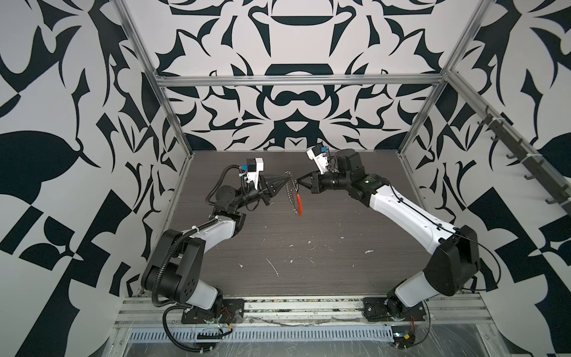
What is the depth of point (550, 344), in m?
0.577
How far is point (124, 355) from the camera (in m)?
0.682
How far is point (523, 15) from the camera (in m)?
0.653
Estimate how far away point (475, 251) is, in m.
0.457
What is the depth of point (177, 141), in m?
1.187
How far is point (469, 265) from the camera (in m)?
0.465
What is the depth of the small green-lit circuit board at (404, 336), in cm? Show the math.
Opposite edges: (392, 337), (415, 336)
Actual size: about 7.1 cm
Size in pixels = sqrt((415 - 392)^2 + (337 - 336)^2) = 23 px
Focal length: about 230 px
Depth = focal length * actual size / size in pixels = 230 * 7.1 / 23 = 71.0 cm
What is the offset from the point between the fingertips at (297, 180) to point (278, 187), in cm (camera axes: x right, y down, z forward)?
-6.4, 1.9, -6.3
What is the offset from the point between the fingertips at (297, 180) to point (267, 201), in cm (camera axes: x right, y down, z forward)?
-9.6, 6.1, -9.1
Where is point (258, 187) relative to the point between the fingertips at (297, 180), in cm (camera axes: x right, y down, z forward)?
-12.2, 1.8, -10.4
